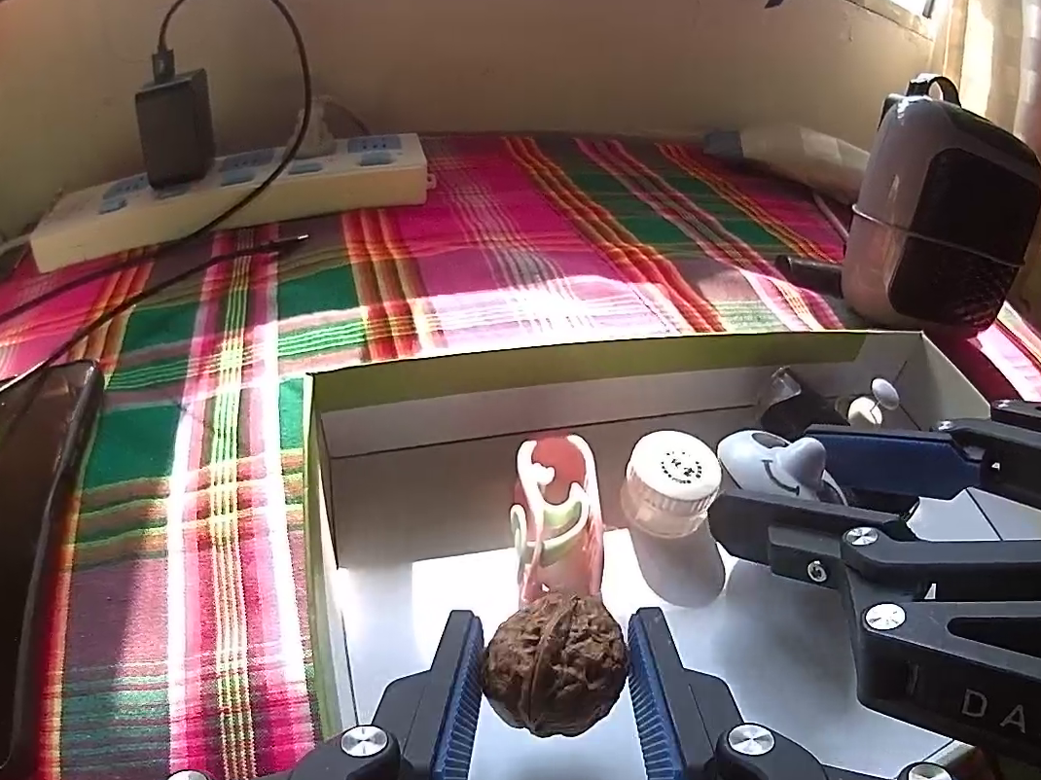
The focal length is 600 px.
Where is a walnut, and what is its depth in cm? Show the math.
Location: (556, 661)
Edge pixels: (515, 613), (597, 721)
Apparent size = sqrt((597 - 515)^2 + (721 - 613)^2) = 136 px
Physical size: about 2.7 cm
Distance = focal length * physical size / apparent size = 600 * 2.7 / 136 = 11.9 cm
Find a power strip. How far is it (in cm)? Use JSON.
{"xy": [108, 218], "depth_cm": 25.2}
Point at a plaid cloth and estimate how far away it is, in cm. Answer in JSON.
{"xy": [173, 653], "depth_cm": 13.1}
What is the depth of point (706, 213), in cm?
36.7
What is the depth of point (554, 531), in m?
0.153
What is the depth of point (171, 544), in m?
0.152
